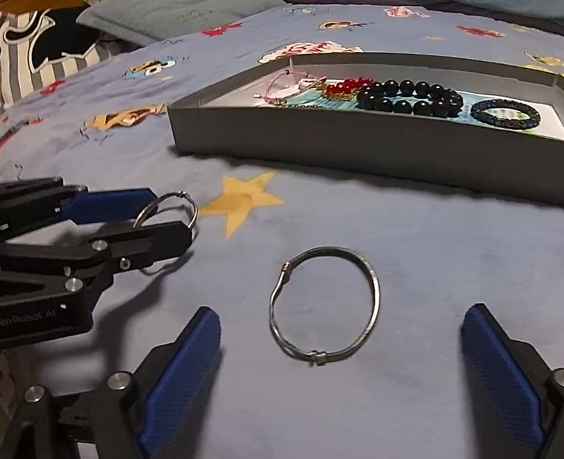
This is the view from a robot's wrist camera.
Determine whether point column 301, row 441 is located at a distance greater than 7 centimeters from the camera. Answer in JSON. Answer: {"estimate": true}
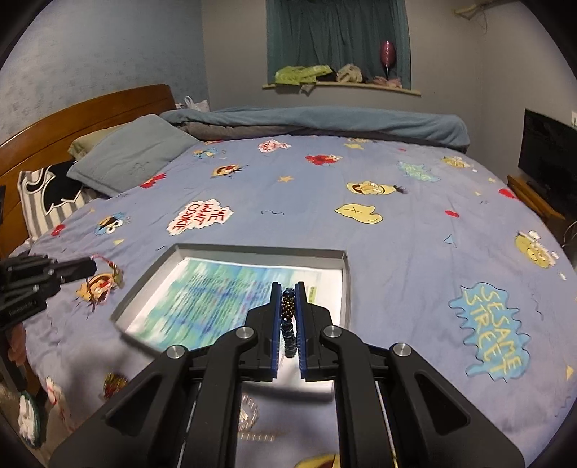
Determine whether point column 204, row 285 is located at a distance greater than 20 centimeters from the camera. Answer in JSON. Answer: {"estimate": true}
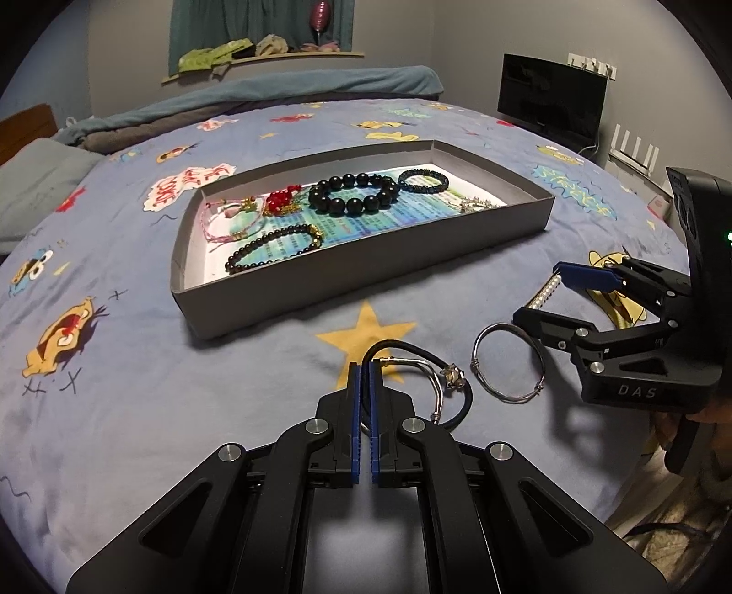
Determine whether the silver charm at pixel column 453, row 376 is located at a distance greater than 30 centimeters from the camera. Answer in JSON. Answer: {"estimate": false}
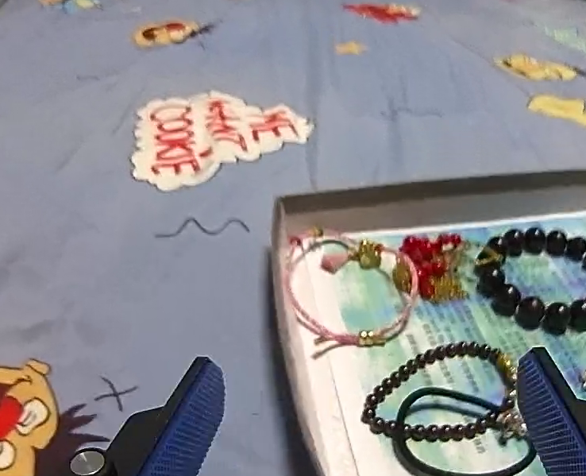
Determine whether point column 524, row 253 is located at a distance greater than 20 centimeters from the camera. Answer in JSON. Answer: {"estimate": true}
